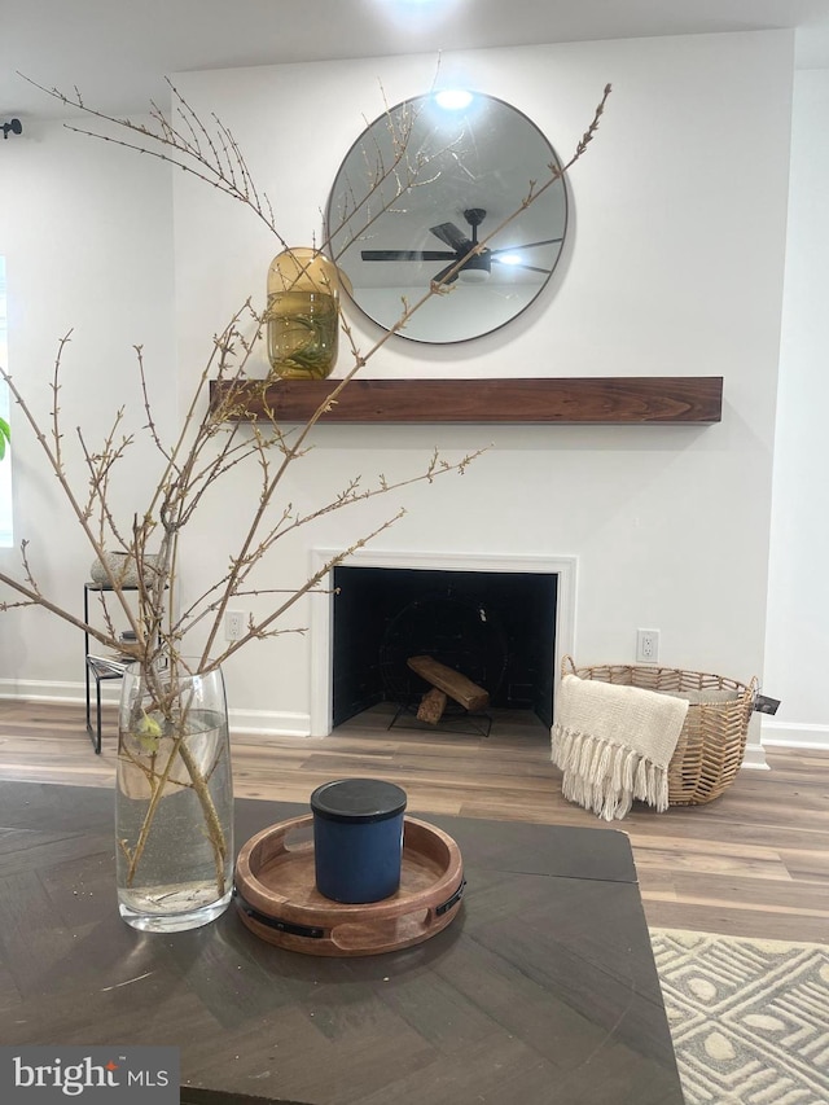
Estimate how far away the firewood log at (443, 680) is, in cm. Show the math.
Edge pixels: (411, 657), (485, 707)
Real span ≈ 34.3 cm
Span in pixels = √((485 − 411)² + (707 − 657)²) = 89 px
Focal length ≈ 830 px
Depth = focal length × real span ÷ span in pixels = 830 × 34.3 ÷ 89 = 319.9 cm
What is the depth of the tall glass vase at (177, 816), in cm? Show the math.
Edge pixels: (180, 681), (180, 932)
Real span ≈ 26.1 cm
Span in pixels = 932 − 681 = 251 px
Depth = focal length × real span ÷ span in pixels = 830 × 26.1 ÷ 251 = 86.3 cm
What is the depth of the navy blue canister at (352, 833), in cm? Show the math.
Edge pixels: (358, 778), (358, 904)
Real span ≈ 13.5 cm
Span in pixels = 904 − 778 = 126 px
Depth = focal length × real span ÷ span in pixels = 830 × 13.5 ÷ 126 = 88.9 cm
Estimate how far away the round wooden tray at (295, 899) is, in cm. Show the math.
Edge pixels: (234, 886), (464, 886)
Real span ≈ 24.4 cm
Span in pixels = 464 − 234 = 230 px
Depth = focal length × real span ÷ span in pixels = 830 × 24.4 ÷ 230 = 88.1 cm
